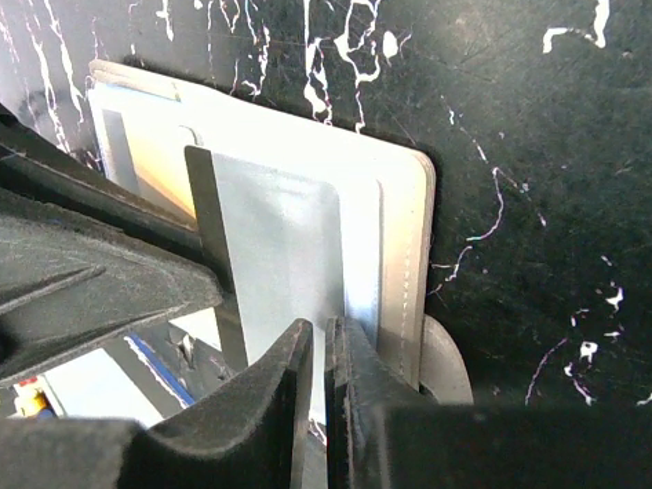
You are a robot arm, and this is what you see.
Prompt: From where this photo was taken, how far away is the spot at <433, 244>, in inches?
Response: approximately 4.8 in

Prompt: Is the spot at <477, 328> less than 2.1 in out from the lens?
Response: no

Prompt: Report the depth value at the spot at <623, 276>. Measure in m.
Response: approximately 0.092 m

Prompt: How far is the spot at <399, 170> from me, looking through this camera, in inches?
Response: approximately 4.6 in

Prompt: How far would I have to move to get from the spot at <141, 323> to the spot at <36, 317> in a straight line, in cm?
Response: approximately 3.2 cm

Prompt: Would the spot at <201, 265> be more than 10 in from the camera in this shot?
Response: no

